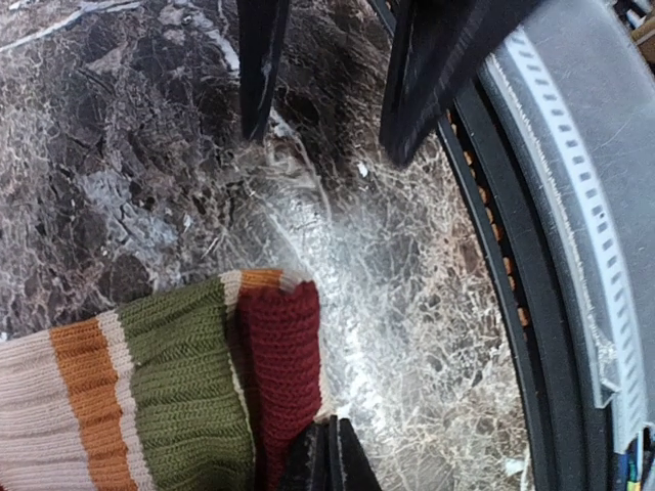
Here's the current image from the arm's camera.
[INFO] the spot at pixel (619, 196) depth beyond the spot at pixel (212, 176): 7.3 centimeters.
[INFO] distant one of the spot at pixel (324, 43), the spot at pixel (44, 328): The spot at pixel (324, 43).
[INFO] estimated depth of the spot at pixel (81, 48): 10.2 centimeters.
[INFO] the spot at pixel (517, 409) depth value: 12.5 centimeters.
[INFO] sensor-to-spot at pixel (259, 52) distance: 6.8 centimeters.
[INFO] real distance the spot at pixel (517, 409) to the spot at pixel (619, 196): 17.2 centimeters.
